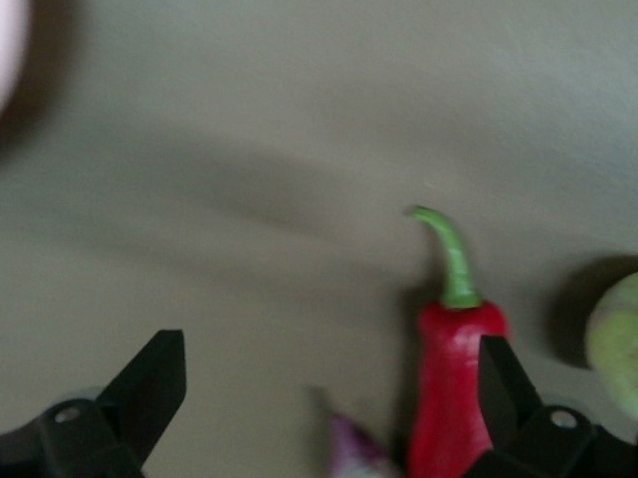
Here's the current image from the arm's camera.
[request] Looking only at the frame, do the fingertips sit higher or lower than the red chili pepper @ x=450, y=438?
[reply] higher
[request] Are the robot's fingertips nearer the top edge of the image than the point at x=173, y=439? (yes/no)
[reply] yes
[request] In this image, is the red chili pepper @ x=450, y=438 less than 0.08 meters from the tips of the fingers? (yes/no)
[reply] no
